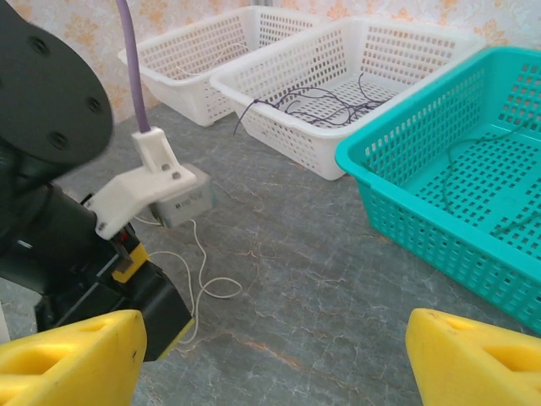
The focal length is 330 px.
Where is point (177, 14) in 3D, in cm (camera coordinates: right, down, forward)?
(-19.9, -38.4, 67.9)

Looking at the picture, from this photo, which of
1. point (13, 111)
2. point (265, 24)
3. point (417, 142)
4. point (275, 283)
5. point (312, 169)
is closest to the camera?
point (13, 111)

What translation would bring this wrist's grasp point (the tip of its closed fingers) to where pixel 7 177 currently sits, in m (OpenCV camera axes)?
(-0.096, -0.043, 0.024)

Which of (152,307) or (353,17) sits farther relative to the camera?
(353,17)

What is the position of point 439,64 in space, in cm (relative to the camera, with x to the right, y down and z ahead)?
(27.1, -22.2, 53.8)

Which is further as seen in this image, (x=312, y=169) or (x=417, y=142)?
(x=312, y=169)

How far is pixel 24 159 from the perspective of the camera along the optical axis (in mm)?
117

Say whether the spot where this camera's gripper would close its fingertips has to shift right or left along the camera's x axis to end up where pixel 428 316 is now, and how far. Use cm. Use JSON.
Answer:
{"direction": "right", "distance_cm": 3.9}

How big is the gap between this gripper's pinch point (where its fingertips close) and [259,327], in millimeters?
235

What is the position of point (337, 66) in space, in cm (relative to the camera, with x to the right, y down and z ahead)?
(12.2, -25.7, 63.3)

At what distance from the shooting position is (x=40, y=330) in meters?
0.181

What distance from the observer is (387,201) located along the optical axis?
1.005 ft

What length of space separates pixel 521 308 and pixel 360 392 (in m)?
0.146

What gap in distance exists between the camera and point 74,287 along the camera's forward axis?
0.186 metres

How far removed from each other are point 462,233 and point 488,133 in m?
0.326

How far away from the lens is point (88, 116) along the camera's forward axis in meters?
0.137

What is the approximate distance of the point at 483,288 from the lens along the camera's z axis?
0.943 ft

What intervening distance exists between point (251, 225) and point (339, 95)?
0.334 m

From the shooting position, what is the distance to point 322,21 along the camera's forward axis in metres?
0.638

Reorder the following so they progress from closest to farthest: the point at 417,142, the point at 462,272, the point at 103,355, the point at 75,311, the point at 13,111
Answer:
the point at 103,355 < the point at 13,111 < the point at 75,311 < the point at 462,272 < the point at 417,142

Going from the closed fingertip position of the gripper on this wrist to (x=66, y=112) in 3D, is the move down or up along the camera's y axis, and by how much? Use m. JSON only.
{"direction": "up", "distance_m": 0.070}

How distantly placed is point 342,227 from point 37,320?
0.296m

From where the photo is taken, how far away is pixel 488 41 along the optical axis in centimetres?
49.2

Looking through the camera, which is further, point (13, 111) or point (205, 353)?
point (205, 353)

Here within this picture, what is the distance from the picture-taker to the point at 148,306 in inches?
7.81

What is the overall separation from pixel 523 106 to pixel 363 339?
1.314 ft

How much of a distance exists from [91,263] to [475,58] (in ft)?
1.632
